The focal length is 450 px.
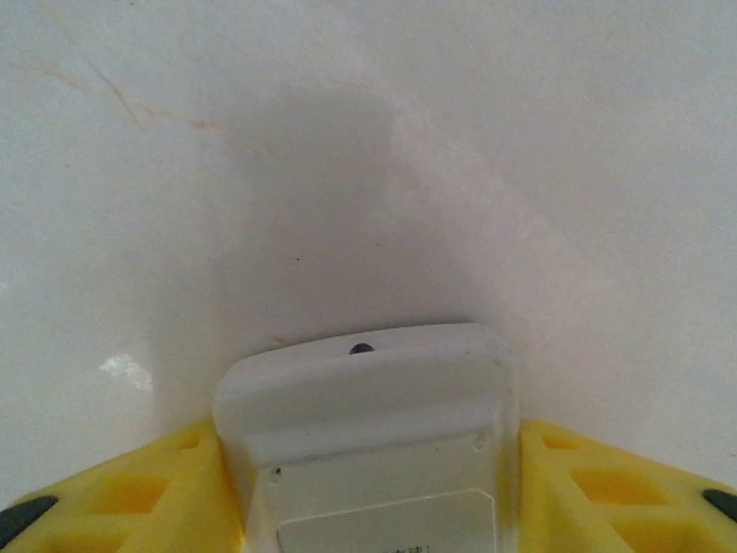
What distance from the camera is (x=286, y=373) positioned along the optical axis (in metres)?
0.08

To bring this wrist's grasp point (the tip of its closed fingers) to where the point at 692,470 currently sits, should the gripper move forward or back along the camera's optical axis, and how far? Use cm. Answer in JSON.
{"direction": "forward", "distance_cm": 1.7}

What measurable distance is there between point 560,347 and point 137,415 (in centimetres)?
8.8

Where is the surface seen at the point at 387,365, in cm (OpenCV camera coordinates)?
(0.3, 1.5, 7.7)

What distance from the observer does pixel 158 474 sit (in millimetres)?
71

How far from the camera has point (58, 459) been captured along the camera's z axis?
90 millimetres

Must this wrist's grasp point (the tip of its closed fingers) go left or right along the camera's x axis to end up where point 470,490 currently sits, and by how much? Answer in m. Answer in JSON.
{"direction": "right", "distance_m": 0.017}

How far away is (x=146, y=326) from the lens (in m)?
0.09

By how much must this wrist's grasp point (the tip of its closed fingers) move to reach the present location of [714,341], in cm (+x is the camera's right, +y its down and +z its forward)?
(7.7, -2.0, 0.8)

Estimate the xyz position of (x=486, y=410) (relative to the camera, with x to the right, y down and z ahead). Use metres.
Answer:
(0.021, 0.024, 0.079)

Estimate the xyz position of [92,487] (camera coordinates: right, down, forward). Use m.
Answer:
(-0.041, 0.031, 0.066)

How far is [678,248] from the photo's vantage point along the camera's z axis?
94 mm

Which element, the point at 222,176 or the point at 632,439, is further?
the point at 632,439

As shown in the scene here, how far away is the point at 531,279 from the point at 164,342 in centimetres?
7.4

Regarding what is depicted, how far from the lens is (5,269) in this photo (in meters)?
0.08

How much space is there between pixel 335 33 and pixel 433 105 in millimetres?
21

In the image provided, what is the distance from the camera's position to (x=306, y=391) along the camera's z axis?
0.252 feet

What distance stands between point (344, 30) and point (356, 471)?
3.00 inches

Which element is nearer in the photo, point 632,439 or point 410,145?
point 410,145

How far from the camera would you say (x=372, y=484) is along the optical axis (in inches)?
3.17

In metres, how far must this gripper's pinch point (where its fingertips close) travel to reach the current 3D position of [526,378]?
0.04

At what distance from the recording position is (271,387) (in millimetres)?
76

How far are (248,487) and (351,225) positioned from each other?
50 mm
